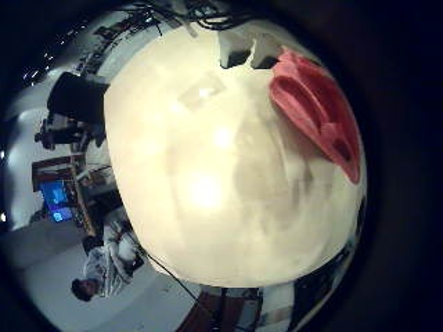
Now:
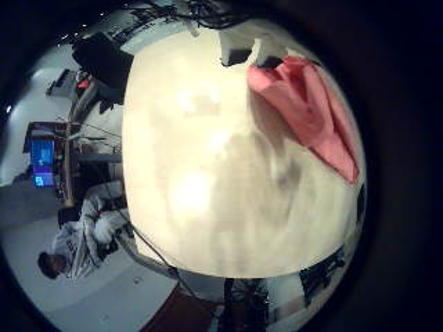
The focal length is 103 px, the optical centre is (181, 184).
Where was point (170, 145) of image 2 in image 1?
[151, 200]
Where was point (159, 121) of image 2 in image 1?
[138, 179]
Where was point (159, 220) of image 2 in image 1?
[160, 250]
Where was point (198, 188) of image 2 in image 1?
[178, 231]
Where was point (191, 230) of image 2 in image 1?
[182, 256]
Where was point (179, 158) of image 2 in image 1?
[159, 209]
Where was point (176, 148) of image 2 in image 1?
[155, 202]
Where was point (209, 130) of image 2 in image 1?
[173, 188]
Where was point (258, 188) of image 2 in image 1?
[221, 230]
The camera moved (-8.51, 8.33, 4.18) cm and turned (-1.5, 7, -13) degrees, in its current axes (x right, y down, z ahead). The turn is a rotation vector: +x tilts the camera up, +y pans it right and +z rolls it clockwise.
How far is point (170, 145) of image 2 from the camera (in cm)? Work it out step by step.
Match in image 1: (151, 200)
Lens distortion: small
With the camera's turn undone = (151, 200) rotated by (1.5, -7, 13) degrees = (134, 189)
Shift in y = 189 − 145 = 44 px
Pixels from centre = 189 − 184 = 5 px
Depth = (focal length × move down − pixels from centre × move ahead) / shift = (103 × 8.33 − 5 × 4.18) / 44 = (857.99 − 20.9) / 44 = 837.09 / 44 = 19.0 cm
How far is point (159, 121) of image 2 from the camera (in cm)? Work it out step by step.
Match in image 1: (138, 179)
Lens distortion: too large to triangulate
Estimated depth ≈ 18.9 cm
